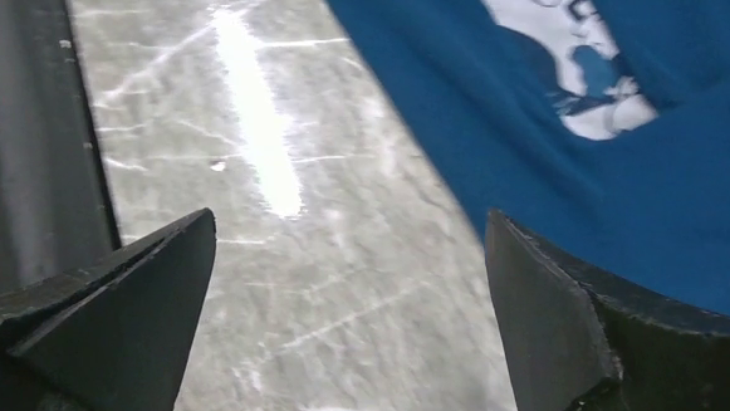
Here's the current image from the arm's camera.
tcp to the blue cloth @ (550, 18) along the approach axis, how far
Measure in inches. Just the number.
6.8
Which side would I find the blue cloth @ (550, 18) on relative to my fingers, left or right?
right
